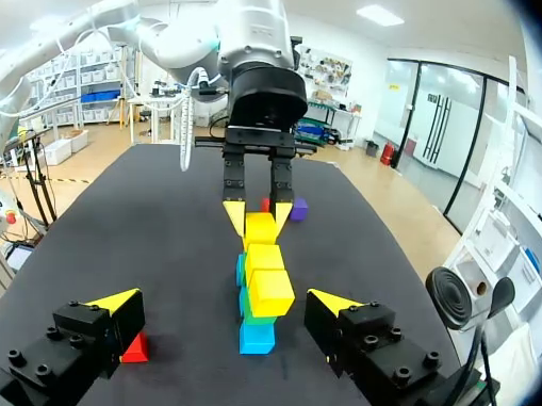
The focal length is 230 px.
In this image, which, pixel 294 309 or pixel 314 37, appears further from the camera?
pixel 314 37

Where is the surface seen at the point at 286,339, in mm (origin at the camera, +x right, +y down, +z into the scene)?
(23, 148, 215)

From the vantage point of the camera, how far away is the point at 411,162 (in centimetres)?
372.8

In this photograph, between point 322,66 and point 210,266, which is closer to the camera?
point 210,266

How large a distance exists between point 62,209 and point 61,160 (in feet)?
3.993

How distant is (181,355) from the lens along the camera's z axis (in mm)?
172

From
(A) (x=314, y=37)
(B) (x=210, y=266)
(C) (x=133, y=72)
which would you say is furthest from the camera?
(A) (x=314, y=37)

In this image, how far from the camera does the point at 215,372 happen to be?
16.6 cm

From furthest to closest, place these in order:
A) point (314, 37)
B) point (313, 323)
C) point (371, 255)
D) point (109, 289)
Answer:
point (314, 37), point (371, 255), point (109, 289), point (313, 323)

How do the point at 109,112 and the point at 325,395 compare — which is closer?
the point at 325,395

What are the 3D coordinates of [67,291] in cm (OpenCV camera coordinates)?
(-24.8, 11.0, 17.8)

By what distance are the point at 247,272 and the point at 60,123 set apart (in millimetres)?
5264

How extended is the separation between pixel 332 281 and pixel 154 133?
2.895 meters

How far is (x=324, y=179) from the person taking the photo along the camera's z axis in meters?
0.615

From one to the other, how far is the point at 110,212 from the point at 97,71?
14.304ft

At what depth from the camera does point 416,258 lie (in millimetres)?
1652

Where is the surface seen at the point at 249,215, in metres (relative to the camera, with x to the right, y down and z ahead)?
(-0.022, 0.013, 0.233)

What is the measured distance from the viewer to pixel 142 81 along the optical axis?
3.153m

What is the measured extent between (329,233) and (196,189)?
0.277 metres

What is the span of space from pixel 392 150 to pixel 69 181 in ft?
16.407

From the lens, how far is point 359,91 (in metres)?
3.927

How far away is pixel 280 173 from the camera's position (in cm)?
24.3

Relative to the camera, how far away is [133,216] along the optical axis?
1.081ft
